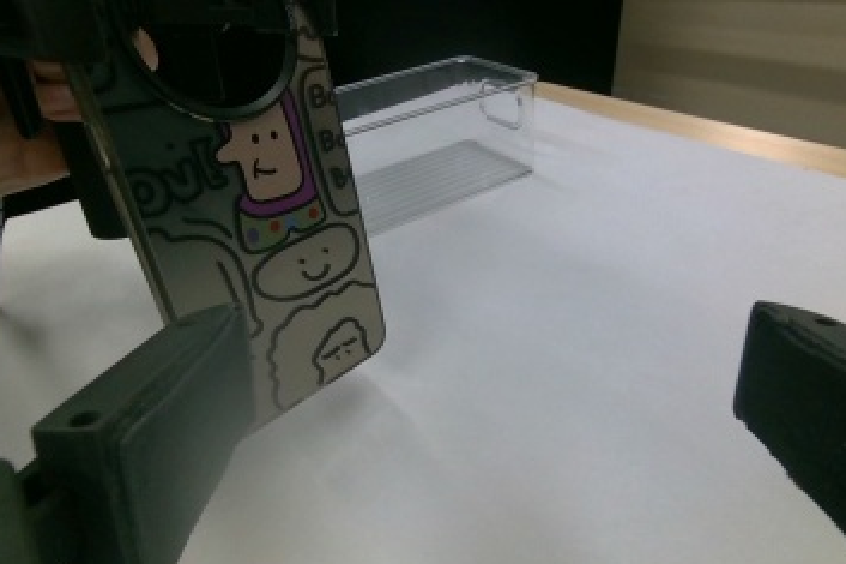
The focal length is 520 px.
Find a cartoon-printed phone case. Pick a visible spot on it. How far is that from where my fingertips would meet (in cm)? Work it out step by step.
Where the fingertips would meet: at (488, 318), depth ≈ 11.2 cm
Cartoon-printed phone case: at (221, 142), depth ≈ 16.0 cm
Ahead = object depth - fingertip depth = 16.0 - 11.2 = 4.8 cm
Right of the fingertips ≈ -7.8 cm
Down from the fingertips ≈ -5.1 cm
Total distance = sqrt(ahead^2 + right^2 + down^2) = sqrt(4.8^2 + (-7.8)^2 + (-5.1)^2) = 10.5 cm
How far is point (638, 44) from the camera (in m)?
1.55
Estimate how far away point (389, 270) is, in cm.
31.6
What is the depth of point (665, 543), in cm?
16.6
